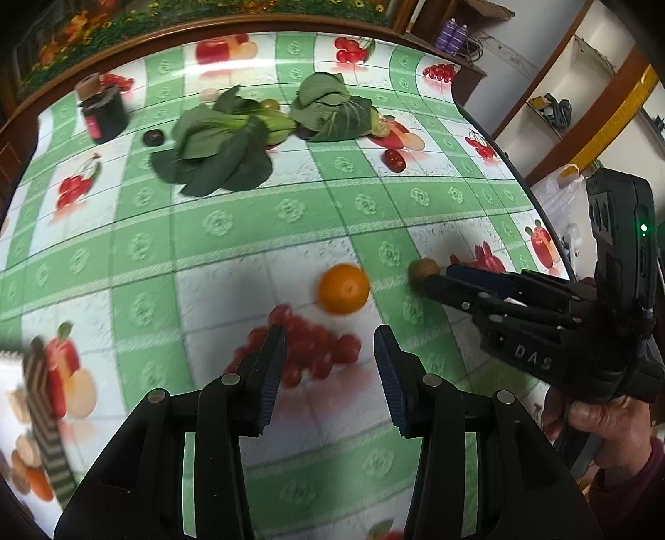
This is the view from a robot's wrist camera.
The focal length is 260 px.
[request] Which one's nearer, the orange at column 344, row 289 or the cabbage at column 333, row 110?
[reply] the orange
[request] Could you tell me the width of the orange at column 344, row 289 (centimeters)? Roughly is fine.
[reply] ~3 cm
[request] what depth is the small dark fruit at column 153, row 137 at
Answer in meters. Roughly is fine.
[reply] ~0.19 m
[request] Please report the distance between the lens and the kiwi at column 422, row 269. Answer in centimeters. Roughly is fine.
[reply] ~19 cm
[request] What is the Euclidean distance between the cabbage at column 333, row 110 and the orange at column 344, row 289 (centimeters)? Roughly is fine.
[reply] ~19 cm
